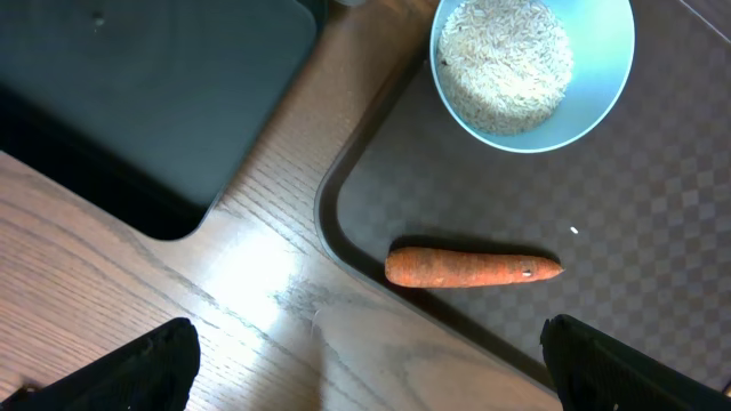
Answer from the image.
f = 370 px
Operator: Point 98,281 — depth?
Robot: about 10.8 in
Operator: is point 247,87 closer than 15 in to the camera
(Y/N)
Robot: Y
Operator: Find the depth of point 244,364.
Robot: about 11.4 in
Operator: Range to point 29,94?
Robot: about 9.7 in
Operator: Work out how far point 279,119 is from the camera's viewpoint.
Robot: about 10.2 in
